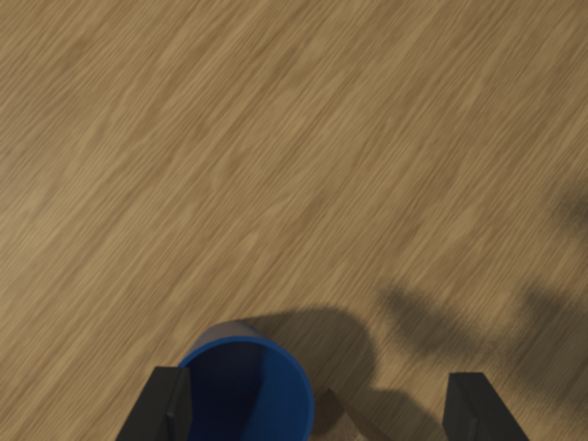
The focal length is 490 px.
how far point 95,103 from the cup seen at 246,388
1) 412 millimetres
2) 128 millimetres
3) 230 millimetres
3
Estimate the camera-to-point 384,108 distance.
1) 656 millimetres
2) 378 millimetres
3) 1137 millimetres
2
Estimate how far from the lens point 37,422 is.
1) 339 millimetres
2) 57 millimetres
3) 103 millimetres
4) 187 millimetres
1
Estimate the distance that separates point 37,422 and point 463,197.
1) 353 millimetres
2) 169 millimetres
1
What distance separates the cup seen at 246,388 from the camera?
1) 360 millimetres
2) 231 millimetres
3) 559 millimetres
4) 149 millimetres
1
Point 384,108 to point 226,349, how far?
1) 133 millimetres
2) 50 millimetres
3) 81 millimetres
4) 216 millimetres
4
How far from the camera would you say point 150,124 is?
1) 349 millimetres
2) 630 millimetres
1
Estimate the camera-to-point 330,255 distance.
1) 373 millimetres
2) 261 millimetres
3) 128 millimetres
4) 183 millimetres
1
